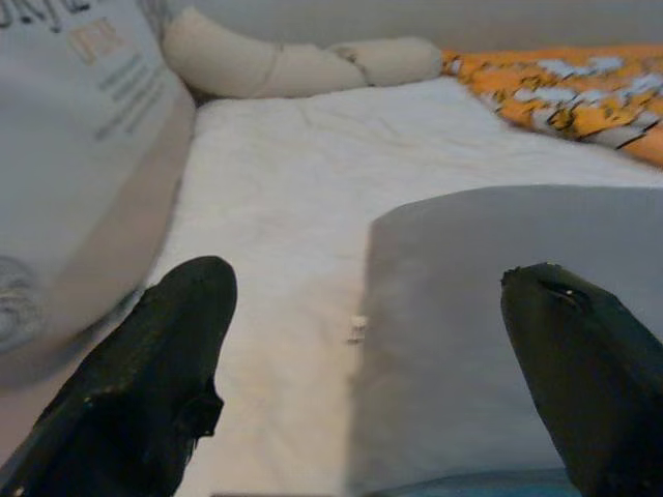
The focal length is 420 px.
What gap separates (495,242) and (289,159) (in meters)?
0.51

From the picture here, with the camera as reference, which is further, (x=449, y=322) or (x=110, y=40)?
(x=110, y=40)

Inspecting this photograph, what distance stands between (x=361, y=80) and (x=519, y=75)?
40.6 cm

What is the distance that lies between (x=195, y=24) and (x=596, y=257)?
3.291ft

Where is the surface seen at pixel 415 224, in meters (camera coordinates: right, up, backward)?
(0.060, 0.020, -0.323)

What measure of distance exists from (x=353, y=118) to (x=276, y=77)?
0.886 ft

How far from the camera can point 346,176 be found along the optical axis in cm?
66.6

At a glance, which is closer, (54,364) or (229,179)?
(54,364)

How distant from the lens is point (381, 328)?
26.1cm

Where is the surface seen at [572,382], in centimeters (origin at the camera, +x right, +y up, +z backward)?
(4.1, -2.3, -7.3)

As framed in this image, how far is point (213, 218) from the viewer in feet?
1.86

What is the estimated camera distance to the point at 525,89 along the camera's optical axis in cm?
98.6

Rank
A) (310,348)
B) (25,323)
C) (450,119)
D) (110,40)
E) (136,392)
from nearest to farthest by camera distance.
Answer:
(136,392), (25,323), (310,348), (110,40), (450,119)

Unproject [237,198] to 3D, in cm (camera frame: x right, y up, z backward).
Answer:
(-14.4, 7.5, -61.6)

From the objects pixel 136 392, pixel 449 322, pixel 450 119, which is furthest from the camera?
pixel 450 119

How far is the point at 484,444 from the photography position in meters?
0.20

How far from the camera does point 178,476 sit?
0.07 m

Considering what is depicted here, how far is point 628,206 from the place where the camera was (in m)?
0.29

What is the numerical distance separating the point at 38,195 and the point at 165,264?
0.17m

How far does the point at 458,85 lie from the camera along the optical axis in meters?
1.08

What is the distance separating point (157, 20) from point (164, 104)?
1.068ft

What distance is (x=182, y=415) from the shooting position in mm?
71

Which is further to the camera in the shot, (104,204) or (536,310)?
(104,204)
